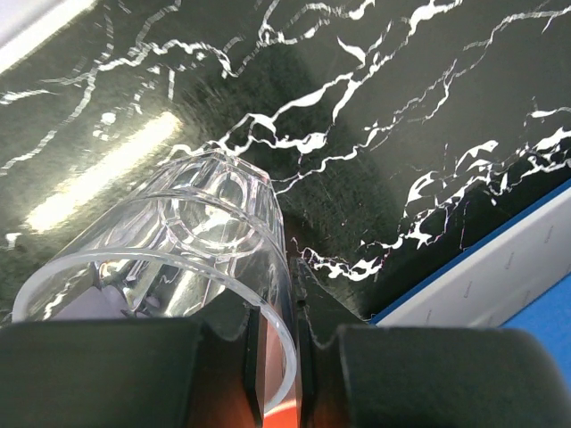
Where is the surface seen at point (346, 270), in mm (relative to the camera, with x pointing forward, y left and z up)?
(269, -46, -41)

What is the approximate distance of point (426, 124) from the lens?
24.5cm

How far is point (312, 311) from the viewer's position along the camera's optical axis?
0.088m

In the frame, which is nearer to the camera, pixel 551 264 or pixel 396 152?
pixel 396 152

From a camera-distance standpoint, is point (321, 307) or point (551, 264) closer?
point (321, 307)

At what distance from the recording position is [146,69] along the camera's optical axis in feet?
0.697

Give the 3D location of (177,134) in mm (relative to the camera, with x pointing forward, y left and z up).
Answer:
(225, 71, 54)

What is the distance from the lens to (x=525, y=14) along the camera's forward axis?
0.233m

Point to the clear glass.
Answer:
(178, 241)

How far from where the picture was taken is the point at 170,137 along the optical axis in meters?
0.225

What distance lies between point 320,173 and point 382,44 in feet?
0.306

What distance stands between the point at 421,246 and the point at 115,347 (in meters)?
0.268

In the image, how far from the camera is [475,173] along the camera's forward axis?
10.25 inches

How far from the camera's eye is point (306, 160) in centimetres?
24.1

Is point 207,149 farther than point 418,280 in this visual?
No

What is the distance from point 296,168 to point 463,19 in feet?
0.486

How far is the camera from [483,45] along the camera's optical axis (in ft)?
0.771

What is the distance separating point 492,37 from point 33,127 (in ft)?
1.003
